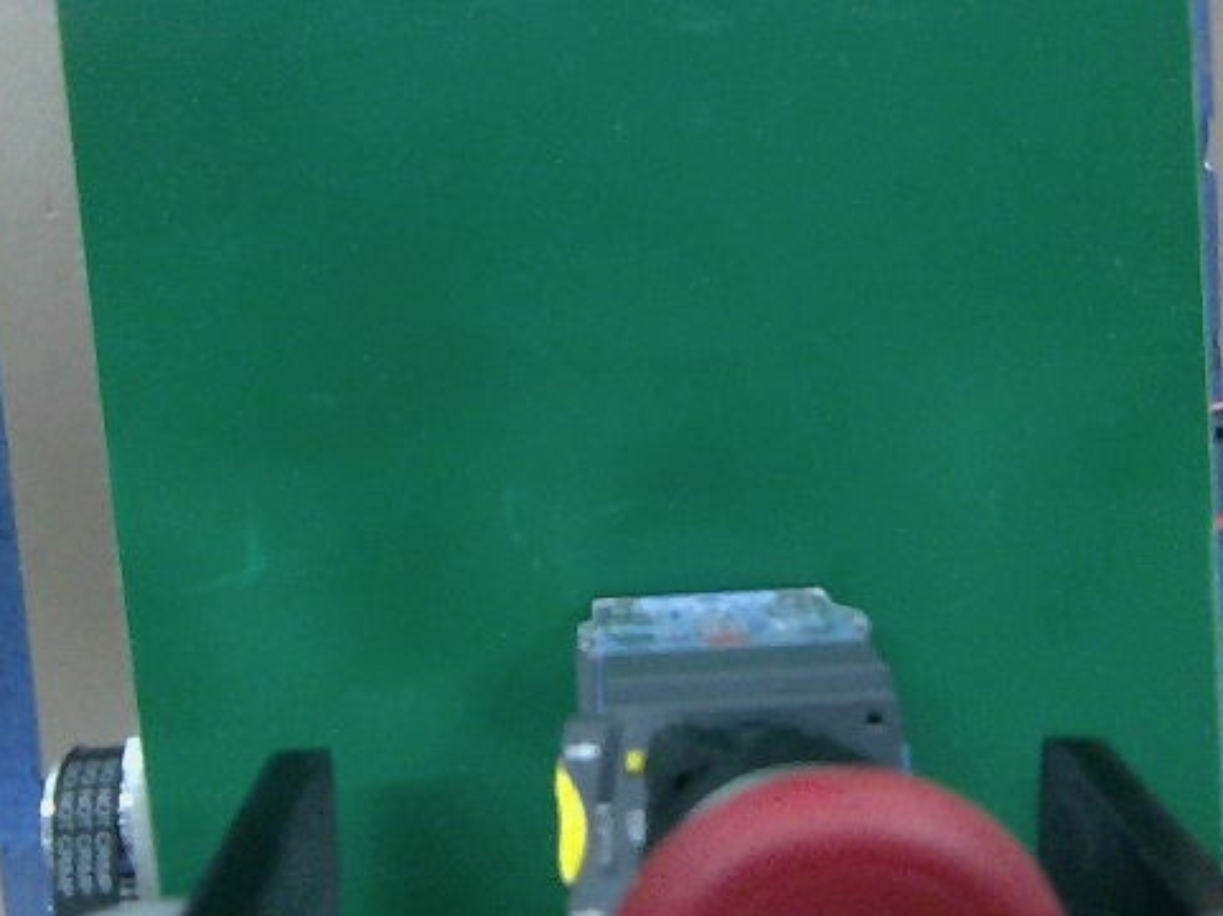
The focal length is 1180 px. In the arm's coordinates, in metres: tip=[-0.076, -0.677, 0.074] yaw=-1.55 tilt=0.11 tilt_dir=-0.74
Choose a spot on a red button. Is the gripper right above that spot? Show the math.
Red button: at (840, 889)
Going straight down, the gripper lands at: (679, 772)
Error right in the picture ~ 0.008 m
Error up in the picture ~ 0.008 m, ignoring height (the point only appears below the landing spot because of the viewpoint)
Picture right, in the arm's axes = (cos(yaw), sin(yaw)) = (cos(-1.55), sin(-1.55)) = (0.021, -1.000)
Picture up, in the arm's axes = (-sin(yaw), cos(yaw)) = (1.000, 0.021)
Move = error right * picture right + error up * picture up = 0.008 * (0.021, -1.000) + 0.008 * (1.000, 0.021) = (0.008, -0.008) m
New position = tip + move = (-0.076, -0.677) + (0.008, -0.008) = (-0.068, -0.685) m
Distance to move = sqrt(0.008**2 + (-0.008)**2) = 0.011 m
Lined up (within 0.02 m)? 0.011 < 0.02, so yes
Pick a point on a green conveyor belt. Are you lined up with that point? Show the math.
Green conveyor belt: at (614, 245)
Going straight down, the gripper lands at: (679, 772)
Error right in the picture ~ -0.008 m
Error up in the picture ~ 0.071 m
Picture right, in the arm's axes = (cos(yaw), sin(yaw)) = (cos(-1.55), sin(-1.55)) = (0.021, -1.000)
Picture up, in the arm's axes = (-sin(yaw), cos(yaw)) = (1.000, 0.021)
Move = error right * picture right + error up * picture up = -0.008 * (0.021, -1.000) + 0.071 * (1.000, 0.021) = (0.071, 0.009) m
New position = tip + move = (-0.076, -0.677) + (0.071, 0.009) = (-0.005, -0.668) m
Distance to move = sqrt(0.071**2 + 0.009**2) = 0.072 m
Lined up (within 0.02 m)? 0.072 >= 0.02, so no
